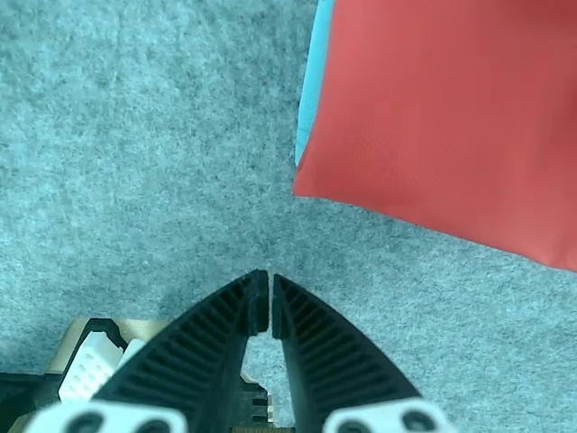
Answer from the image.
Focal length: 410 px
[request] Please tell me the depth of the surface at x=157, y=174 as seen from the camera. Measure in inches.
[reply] Its depth is about 8.3 in.
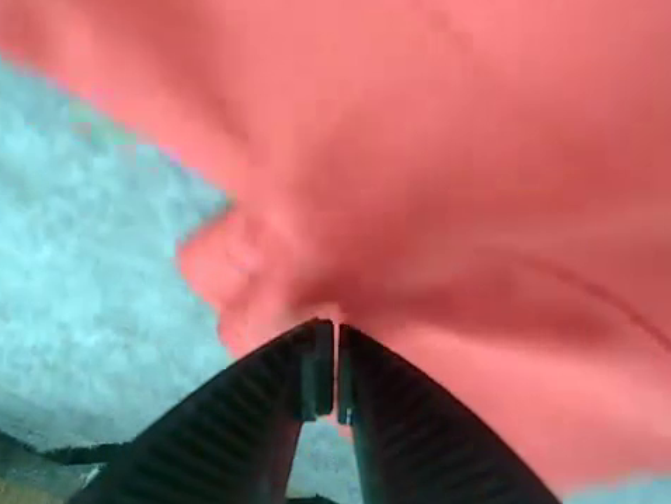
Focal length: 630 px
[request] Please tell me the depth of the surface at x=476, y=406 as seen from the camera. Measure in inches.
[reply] Its depth is about 6.3 in.
